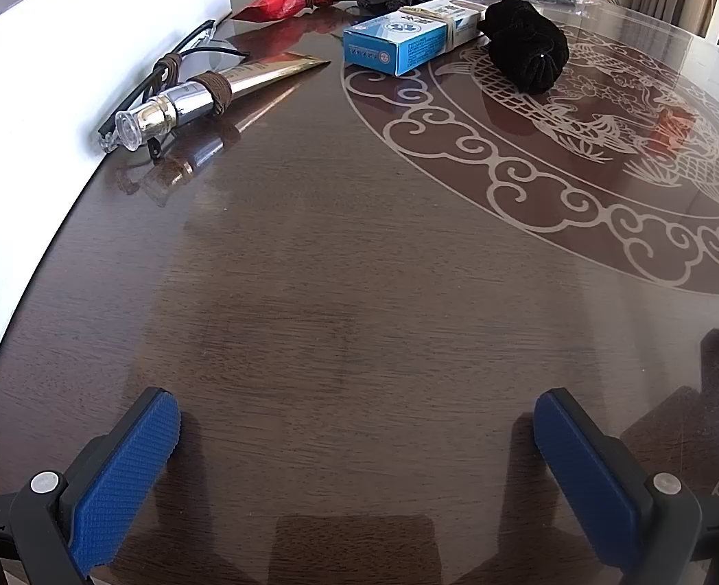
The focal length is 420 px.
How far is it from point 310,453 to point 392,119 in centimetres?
16.5

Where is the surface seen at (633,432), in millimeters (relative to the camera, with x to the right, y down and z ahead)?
(88, 46, 111)

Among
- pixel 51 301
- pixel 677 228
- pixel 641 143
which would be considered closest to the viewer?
pixel 51 301

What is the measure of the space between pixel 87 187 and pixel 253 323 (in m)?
0.128

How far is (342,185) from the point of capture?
17.3 centimetres

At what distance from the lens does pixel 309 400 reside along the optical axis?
120 millimetres

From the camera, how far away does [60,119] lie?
14.8 cm

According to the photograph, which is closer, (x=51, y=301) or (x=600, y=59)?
(x=51, y=301)

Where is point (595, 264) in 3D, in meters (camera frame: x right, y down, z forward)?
(0.094, -0.010, 0.150)

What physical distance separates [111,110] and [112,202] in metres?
0.066

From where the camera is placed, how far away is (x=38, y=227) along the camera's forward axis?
0.478ft

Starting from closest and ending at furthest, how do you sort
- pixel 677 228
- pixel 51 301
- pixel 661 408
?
pixel 661 408 → pixel 51 301 → pixel 677 228

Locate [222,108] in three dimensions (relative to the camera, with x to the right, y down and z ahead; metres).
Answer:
(-0.070, -0.094, 0.195)

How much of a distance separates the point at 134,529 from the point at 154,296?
0.082 metres

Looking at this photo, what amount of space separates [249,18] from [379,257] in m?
0.264

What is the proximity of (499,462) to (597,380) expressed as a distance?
0.045 metres

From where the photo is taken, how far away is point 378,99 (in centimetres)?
21.6

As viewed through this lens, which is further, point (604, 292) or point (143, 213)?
point (143, 213)

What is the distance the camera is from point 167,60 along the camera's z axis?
196 millimetres

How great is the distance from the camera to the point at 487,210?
166mm

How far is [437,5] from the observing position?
0.865 ft

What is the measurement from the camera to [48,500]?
57 mm

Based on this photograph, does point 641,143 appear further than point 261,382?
Yes
